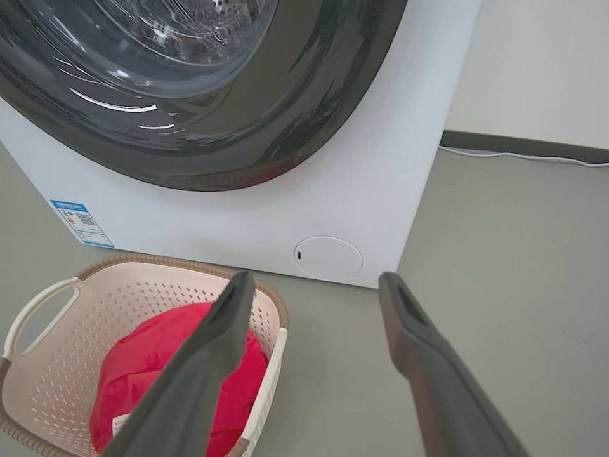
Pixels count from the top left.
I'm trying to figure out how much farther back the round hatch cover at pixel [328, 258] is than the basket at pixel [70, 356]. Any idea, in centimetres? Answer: 13.6 cm
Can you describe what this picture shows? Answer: A robot gripper is held above a grey floor, in front of a white front-loading washing machine and a basket holding a red cloth item.
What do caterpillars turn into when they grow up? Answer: Caterpillars turn into butterflies or moths.
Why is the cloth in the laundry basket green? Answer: The cloth in the basket is not green; it is red.
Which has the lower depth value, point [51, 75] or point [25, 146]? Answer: Point [51, 75]
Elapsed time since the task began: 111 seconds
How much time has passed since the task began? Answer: 111 seconds
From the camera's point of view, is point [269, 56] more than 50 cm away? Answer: No
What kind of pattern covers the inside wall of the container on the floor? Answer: It is covered with rows of small holes.
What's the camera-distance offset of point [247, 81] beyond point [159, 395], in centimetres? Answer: 27.1 cm
